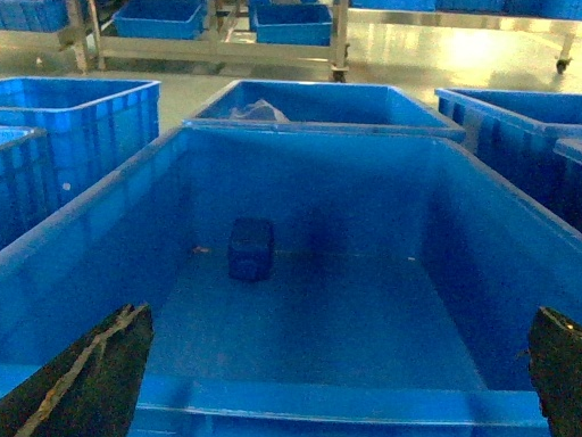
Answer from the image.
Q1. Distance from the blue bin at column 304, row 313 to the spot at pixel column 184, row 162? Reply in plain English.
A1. Around 218 mm.

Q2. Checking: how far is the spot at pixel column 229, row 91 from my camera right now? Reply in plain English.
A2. 828 mm.

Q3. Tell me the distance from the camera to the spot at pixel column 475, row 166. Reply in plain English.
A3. Estimated at 415 mm.

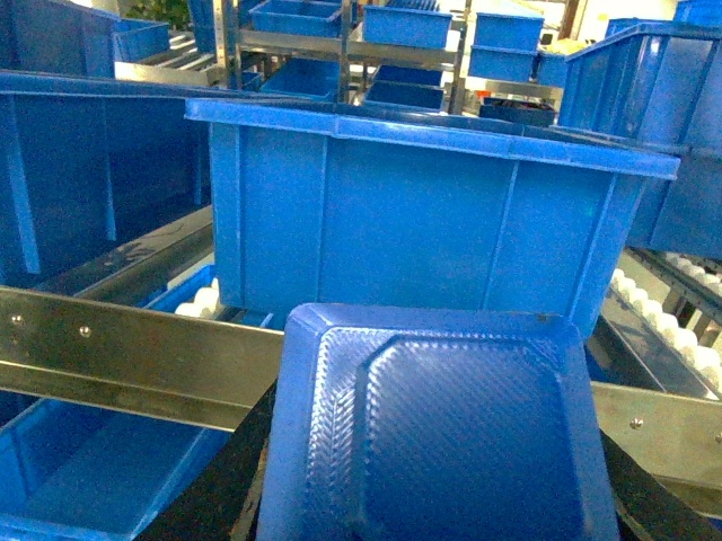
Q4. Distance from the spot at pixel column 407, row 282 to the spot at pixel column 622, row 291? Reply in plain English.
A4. Around 385 mm.

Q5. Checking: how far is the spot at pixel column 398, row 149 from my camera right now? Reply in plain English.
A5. 315 mm.

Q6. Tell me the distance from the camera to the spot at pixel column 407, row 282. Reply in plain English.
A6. Estimated at 354 mm.

